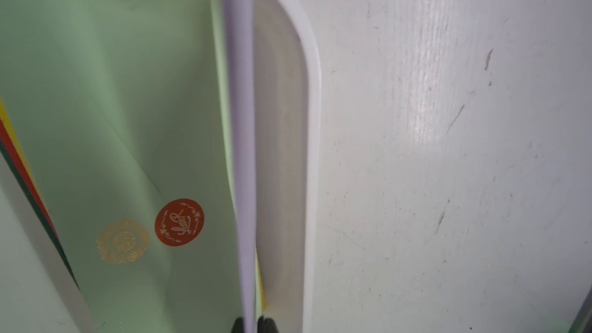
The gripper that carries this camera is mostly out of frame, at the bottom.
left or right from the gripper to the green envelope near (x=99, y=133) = left
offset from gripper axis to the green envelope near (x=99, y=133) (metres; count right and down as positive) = [-0.070, -0.053]
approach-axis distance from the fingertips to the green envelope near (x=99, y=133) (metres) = 0.049
